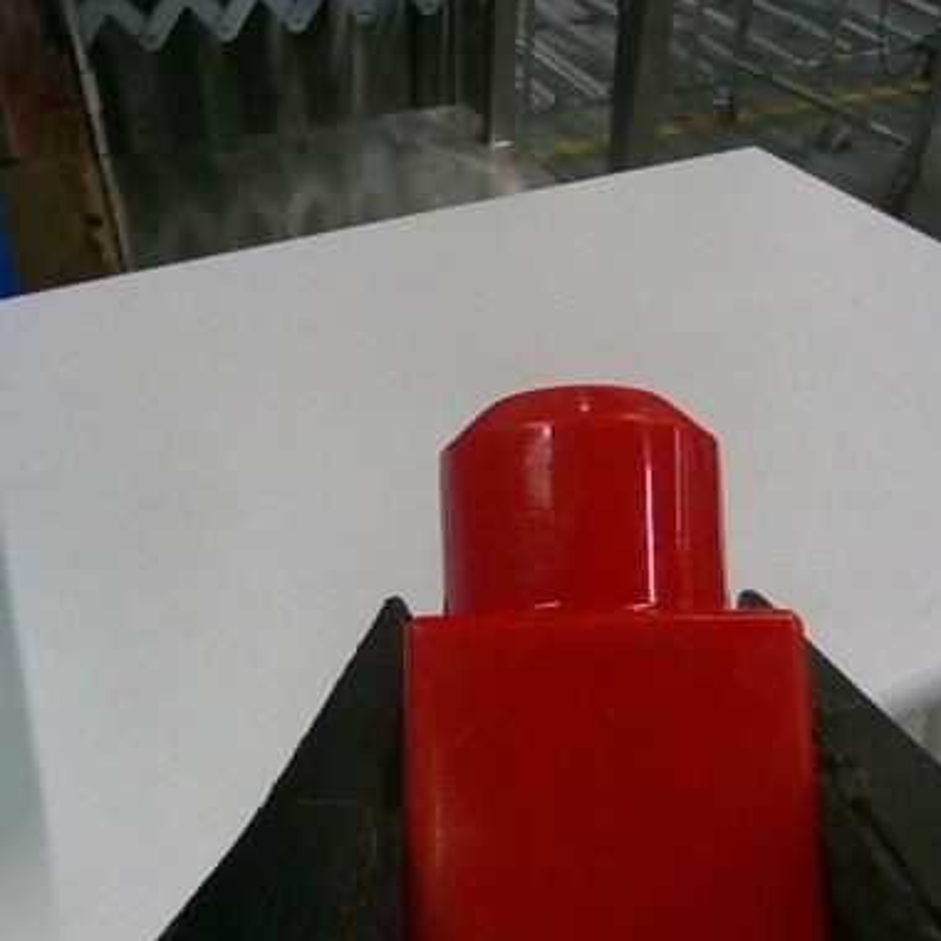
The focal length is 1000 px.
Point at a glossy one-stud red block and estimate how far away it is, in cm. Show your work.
Location: (615, 835)
Edges: (406, 728), (809, 724)
Size in the image = √((809 − 406)² + (728 − 724)²) = 403 px
True size ≈ 3.1 cm
Depth = focal length × true size / size in the image = 1000 × 3.1 / 403 = 7.7 cm
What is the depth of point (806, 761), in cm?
7.5
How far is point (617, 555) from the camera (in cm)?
8.1
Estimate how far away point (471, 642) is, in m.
0.076
